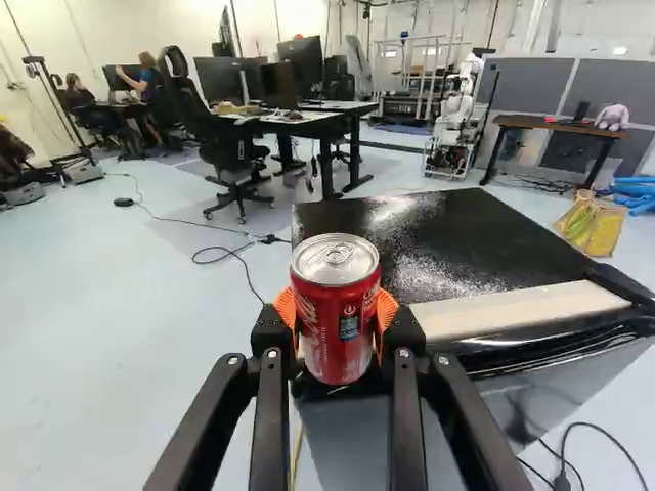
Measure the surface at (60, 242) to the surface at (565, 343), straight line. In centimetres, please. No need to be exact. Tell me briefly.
The Euclidean distance from the surface at (60, 242) to the surface at (565, 343) measures 305 cm.
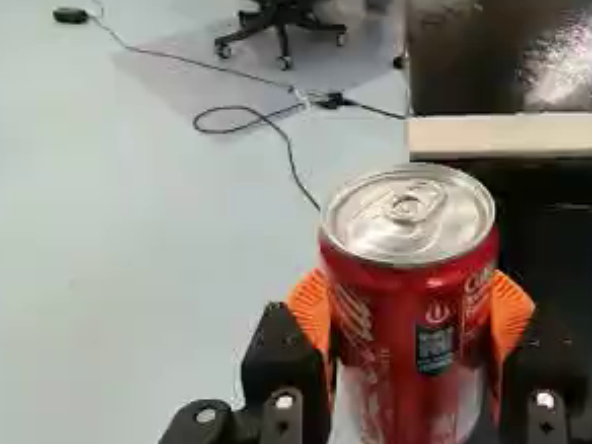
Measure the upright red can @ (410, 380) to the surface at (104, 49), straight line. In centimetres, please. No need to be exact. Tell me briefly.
The Euclidean distance from the upright red can @ (410, 380) to the surface at (104, 49) measures 286 cm.
